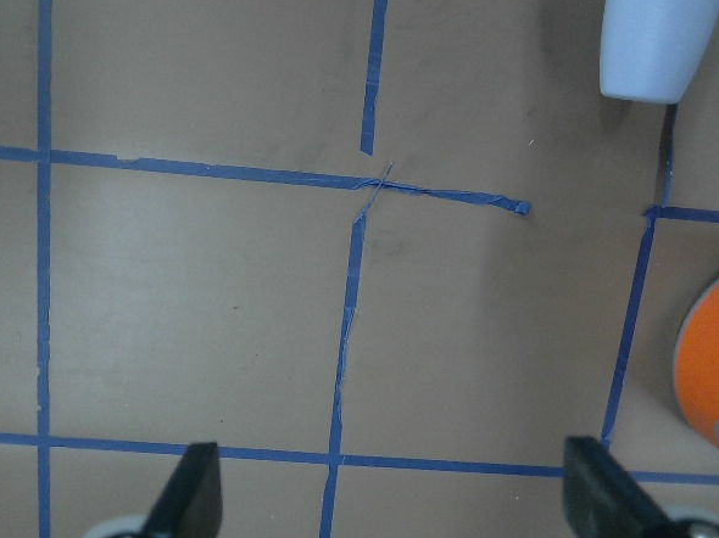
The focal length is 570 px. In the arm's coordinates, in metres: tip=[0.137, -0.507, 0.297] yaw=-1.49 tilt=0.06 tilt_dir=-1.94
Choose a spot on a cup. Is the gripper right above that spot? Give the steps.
Cup: at (655, 21)
Going straight down, the gripper lands at: (344, 273)
Error right in the image ~ 0.205 m
Error up in the image ~ 0.172 m
Image right, in the arm's axes = (cos(yaw), sin(yaw)) = (cos(-1.49), sin(-1.49)) = (0.081, -0.997)
Image up, in the arm's axes = (-sin(yaw), cos(yaw)) = (0.997, 0.081)
Move = error right * image right + error up * image up = 0.205 * (0.081, -0.997) + 0.172 * (0.997, 0.081) = (0.188, -0.190) m
Target = tip + move = (0.137, -0.507) + (0.188, -0.190) = (0.325, -0.697) m
Length of the move = sqrt(0.188**2 + (-0.190)**2) = 0.267 m
Lined up (within 0.02 m)? 0.267 >= 0.02, so no
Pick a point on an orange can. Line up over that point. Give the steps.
Orange can: at (712, 363)
Going straight down, the gripper lands at: (344, 273)
Error right in the image ~ 0.270 m
Error up in the image ~ -0.069 m
Image right, in the arm's axes = (cos(yaw), sin(yaw)) = (cos(-1.49), sin(-1.49)) = (0.081, -0.997)
Image up, in the arm's axes = (-sin(yaw), cos(yaw)) = (0.997, 0.081)
Move = error right * image right + error up * image up = 0.270 * (0.081, -0.997) + (-0.069) * (0.997, 0.081) = (-0.047, -0.275) m
Target = tip + move = (0.137, -0.507) + (-0.047, -0.275) = (0.090, -0.782) m
Length of the move = sqrt((-0.047)**2 + (-0.275)**2) = 0.279 m
Lined up already (within 0.02 m)? 0.279 >= 0.02, so no
